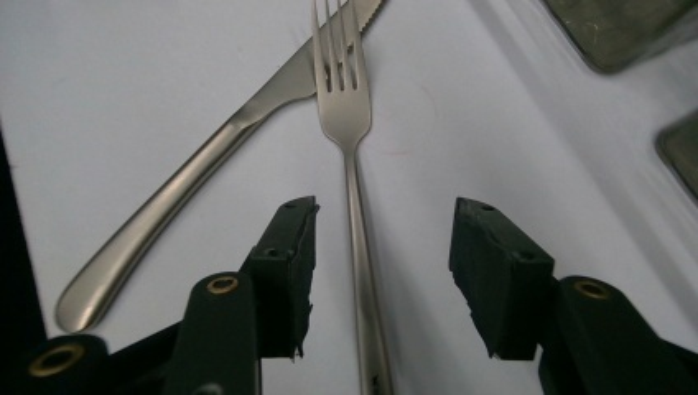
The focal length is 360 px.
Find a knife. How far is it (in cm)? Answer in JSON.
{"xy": [204, 173], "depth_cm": 15.2}
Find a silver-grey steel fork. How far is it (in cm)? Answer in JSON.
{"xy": [346, 124], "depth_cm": 15.9}
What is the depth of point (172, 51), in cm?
17.5
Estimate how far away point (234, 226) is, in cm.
14.9
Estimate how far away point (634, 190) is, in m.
0.146
